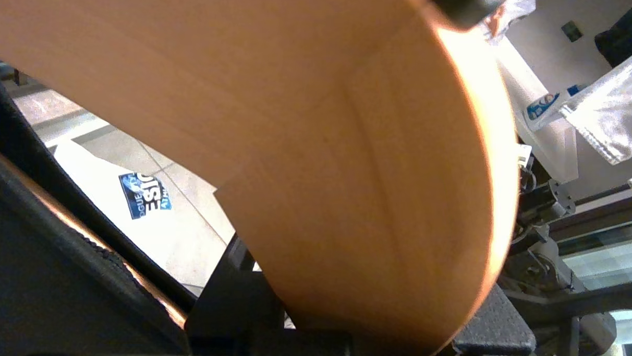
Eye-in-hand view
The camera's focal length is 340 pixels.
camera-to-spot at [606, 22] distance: 136.9 cm.
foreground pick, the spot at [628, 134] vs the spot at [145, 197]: The spot at [628, 134].
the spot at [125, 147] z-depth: 137.0 cm.
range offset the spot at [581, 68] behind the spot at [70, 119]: 36.7 cm.
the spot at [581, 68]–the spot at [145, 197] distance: 173.4 cm.
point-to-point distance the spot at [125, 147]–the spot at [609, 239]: 178.1 cm.
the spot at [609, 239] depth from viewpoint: 112.5 cm.
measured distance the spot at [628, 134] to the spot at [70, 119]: 142.2 cm.
